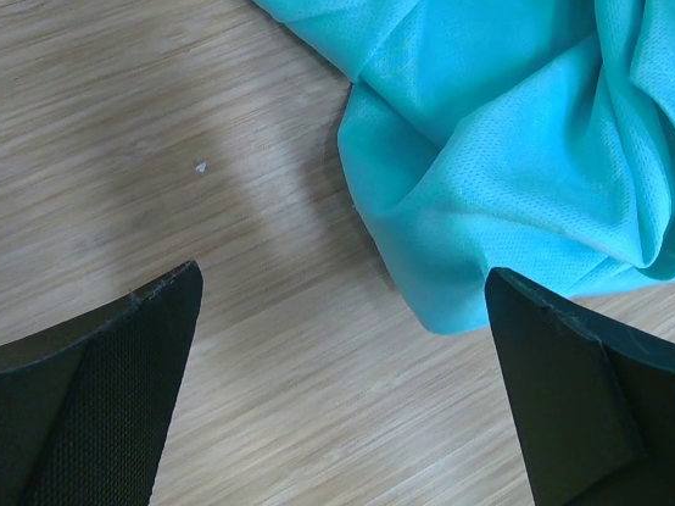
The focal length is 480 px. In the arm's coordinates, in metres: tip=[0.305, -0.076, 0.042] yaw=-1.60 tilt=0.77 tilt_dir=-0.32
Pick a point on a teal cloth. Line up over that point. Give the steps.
Teal cloth: pixel (545, 118)
Where the gripper would land: (326, 253)
Offset right in the image ≈ 0.064 m
Offset up in the image ≈ 0.049 m
Image right, in the arm's axes = (cos(yaw), sin(yaw)) = (cos(-1.60), sin(-1.60)) = (-0.029, -1.000)
Image up, in the arm's axes = (-sin(yaw), cos(yaw)) = (1.000, -0.029)
Move = offset right × image right + offset up × image up = 0.064 × (-0.029, -1.000) + 0.049 × (1.000, -0.029) = (0.047, -0.065) m
Goal = tip + move = (0.305, -0.076) + (0.047, -0.065) = (0.352, -0.141) m
Distance to move = √(0.047² + (-0.065)²) = 0.080 m
Already lined up (within 0.02 m)? 0.080 ≥ 0.02, so no
